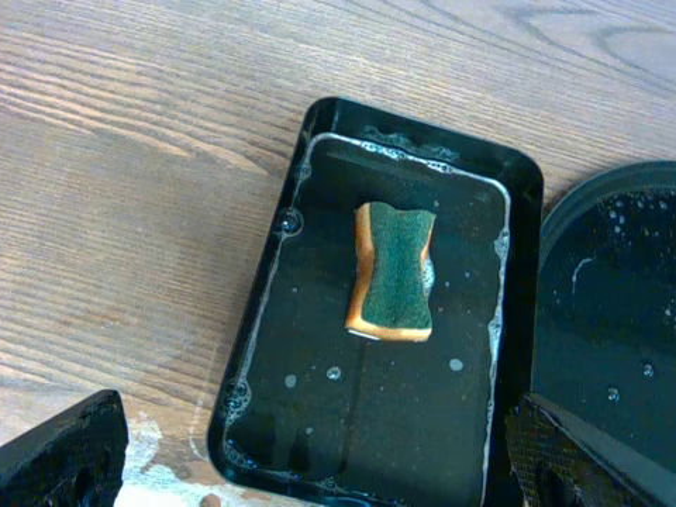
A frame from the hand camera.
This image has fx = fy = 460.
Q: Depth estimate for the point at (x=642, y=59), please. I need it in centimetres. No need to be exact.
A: The camera is 47 cm from the point at (x=642, y=59).
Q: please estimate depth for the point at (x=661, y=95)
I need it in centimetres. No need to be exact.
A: Roughly 46 cm from the viewpoint.
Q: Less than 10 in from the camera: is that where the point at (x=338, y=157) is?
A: No
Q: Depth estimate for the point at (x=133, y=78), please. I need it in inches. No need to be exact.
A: Around 14 in.
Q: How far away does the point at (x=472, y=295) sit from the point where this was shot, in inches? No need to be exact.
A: Maybe 14 in.
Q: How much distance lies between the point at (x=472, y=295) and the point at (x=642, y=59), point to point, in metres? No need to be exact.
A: Somewhere around 0.34 m.
